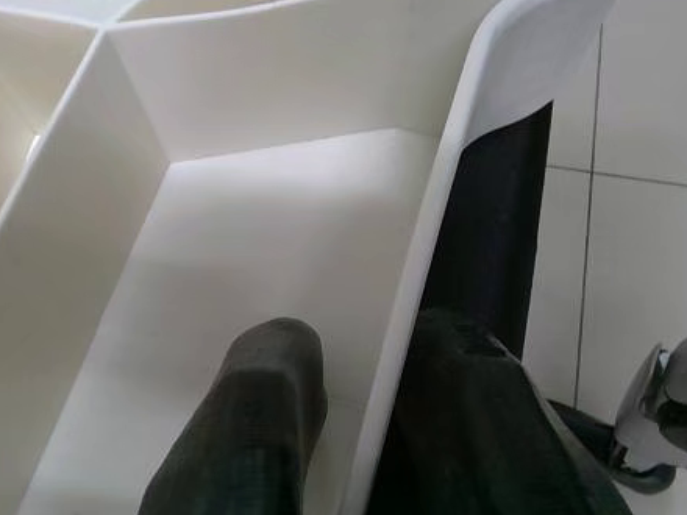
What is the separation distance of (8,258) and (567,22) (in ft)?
0.330

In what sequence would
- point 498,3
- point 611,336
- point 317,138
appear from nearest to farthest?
point 498,3
point 317,138
point 611,336

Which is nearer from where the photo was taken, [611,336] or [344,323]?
[344,323]

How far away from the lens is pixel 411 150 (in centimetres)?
13.2

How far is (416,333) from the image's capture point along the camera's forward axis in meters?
0.085

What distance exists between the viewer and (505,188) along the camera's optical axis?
124 mm

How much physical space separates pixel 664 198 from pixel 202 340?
0.898 metres

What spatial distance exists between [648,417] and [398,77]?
481 millimetres

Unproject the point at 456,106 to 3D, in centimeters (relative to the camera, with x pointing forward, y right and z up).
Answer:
(9.8, 1.7, 2.2)

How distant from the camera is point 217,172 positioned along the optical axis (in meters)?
0.143

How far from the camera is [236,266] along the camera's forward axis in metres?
0.131

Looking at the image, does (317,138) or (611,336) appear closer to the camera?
(317,138)

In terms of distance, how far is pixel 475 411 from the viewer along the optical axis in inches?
2.68

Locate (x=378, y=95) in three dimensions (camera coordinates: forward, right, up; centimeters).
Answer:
(12.5, 0.6, 3.1)

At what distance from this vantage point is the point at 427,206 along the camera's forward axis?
0.296 feet

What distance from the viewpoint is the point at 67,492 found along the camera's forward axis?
0.364ft

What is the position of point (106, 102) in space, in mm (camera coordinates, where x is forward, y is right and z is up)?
(122, -46, 30)

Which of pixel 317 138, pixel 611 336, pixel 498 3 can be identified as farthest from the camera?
pixel 611 336

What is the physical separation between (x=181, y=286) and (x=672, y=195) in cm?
90.0

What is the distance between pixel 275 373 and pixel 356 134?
74 millimetres

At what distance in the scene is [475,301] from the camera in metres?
0.116
